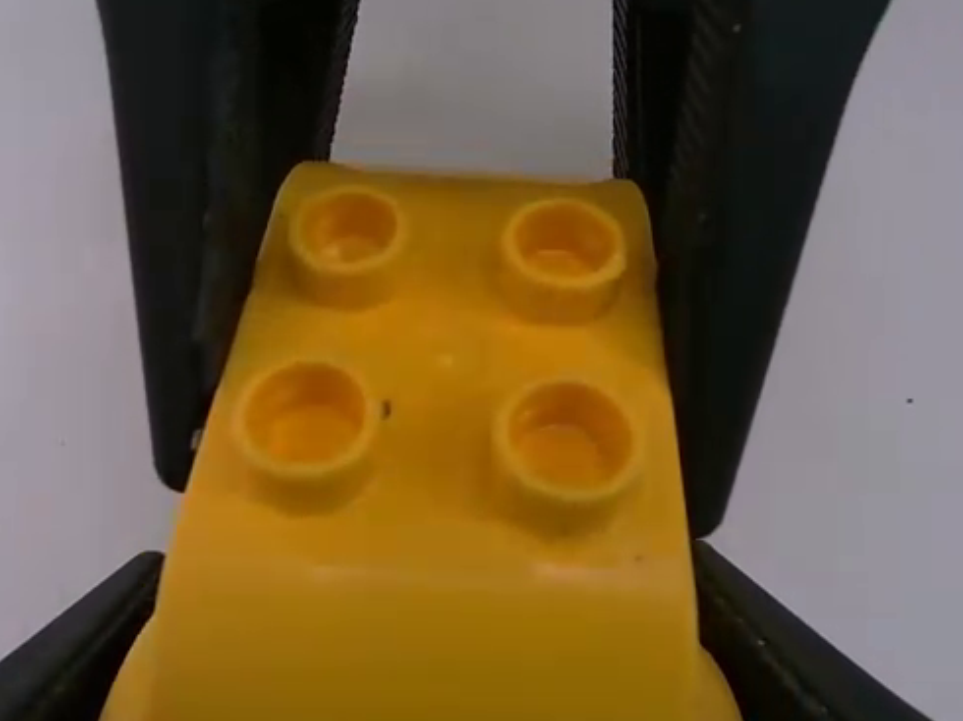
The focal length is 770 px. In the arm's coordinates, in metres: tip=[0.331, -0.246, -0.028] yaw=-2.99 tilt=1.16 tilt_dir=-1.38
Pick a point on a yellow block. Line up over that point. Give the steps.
Yellow block: pixel (429, 578)
Where the gripper would land: (417, 590)
Offset right in the image ≈ 0.005 m
Offset up in the image ≈ -0.016 m
Image right, in the arm's axes = (cos(yaw), sin(yaw)) = (cos(-2.99), sin(-2.99)) = (-0.989, -0.151)
Image up, in the arm's axes = (-sin(yaw), cos(yaw)) = (0.151, -0.989)
Move = offset right · image right + offset up · image up = 0.005 · (-0.989, -0.151) + (-0.016) · (0.151, -0.989) = (-0.007, 0.015) m
New position = tip + move = (0.331, -0.246) + (-0.007, 0.015) = (0.324, -0.231) m
Length of the move = √((-0.007)² + 0.015²) = 0.017 m
Lined up already (within 0.02 m)? 0.017 < 0.02, so yes
